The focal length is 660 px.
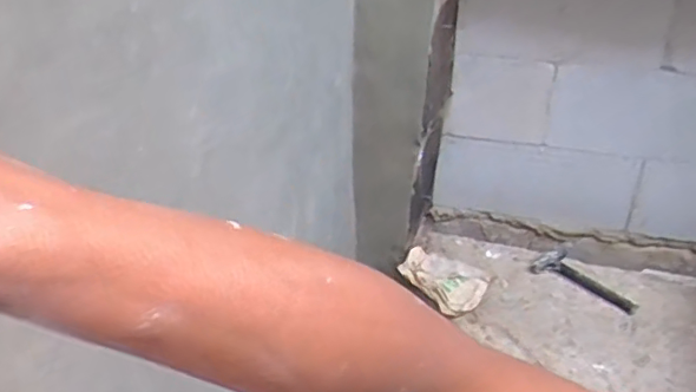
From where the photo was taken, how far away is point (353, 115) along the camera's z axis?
1.291 meters

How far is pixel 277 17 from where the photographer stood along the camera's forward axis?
85.9 cm

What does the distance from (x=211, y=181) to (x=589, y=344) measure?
2.692 feet

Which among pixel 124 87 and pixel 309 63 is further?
pixel 309 63

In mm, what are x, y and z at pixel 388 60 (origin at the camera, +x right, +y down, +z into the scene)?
(77, -254, 1245)

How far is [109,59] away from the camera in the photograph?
1.724 ft

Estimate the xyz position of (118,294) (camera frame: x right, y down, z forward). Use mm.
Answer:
(-80, 34, 230)

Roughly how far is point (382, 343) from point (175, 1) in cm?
42.5

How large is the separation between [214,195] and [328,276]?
1.531 feet

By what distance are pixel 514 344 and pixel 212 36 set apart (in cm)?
84.8

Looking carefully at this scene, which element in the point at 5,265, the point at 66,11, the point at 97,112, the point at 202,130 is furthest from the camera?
the point at 202,130

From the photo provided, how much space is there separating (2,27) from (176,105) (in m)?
0.231

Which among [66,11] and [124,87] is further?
[124,87]

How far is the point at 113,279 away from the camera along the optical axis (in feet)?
0.742

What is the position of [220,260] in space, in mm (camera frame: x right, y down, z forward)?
(-51, 26, 264)

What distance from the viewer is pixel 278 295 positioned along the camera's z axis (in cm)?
27.7

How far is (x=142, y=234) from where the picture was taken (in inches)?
9.37

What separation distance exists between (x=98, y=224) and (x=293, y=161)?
0.797 metres

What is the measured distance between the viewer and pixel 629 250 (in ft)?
5.013

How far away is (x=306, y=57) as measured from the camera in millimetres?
1013

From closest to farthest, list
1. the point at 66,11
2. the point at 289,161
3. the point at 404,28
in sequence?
the point at 66,11, the point at 289,161, the point at 404,28

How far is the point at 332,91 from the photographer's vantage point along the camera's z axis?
3.880ft
